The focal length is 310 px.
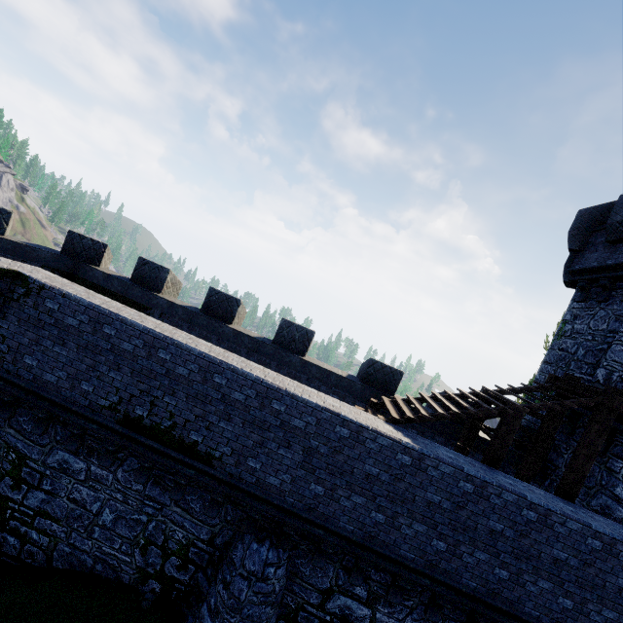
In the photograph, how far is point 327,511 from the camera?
729cm

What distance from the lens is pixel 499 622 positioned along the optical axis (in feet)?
23.6

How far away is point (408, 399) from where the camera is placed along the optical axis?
9.52 meters

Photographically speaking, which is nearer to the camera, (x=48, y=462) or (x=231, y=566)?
(x=231, y=566)

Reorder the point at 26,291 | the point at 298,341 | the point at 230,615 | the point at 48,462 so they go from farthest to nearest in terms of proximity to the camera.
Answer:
1. the point at 298,341
2. the point at 48,462
3. the point at 26,291
4. the point at 230,615

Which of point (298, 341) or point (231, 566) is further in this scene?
point (298, 341)

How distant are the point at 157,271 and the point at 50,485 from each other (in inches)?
284

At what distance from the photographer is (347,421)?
721cm

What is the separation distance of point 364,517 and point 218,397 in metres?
4.40

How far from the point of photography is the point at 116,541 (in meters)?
8.17

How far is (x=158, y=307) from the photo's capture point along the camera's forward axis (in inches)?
456

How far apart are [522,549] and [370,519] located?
3433mm

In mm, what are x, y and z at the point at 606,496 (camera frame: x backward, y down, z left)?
(-8695, 5176, -8247)

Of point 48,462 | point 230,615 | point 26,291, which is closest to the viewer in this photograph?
point 230,615

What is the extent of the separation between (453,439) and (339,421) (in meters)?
6.08

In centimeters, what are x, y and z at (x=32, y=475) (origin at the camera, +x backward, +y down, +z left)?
(-828, 436, 741)

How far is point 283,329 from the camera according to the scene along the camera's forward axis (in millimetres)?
11594

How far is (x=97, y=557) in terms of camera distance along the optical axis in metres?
8.21

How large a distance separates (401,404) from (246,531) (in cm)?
518

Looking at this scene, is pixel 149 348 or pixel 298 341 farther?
pixel 298 341

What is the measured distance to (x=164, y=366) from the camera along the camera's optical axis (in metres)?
7.46

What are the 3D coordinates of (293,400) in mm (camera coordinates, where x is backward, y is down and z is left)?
(-7270, 2079, 420)

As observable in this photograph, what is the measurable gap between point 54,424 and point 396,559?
9180mm
